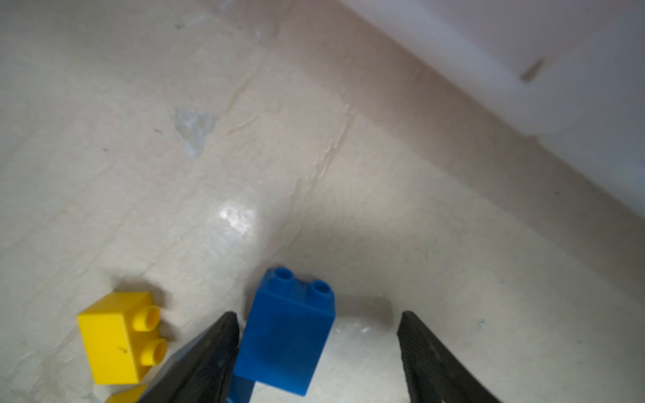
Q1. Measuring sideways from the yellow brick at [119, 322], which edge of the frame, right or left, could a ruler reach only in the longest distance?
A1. right

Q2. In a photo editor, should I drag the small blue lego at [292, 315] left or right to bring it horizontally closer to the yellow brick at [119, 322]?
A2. left

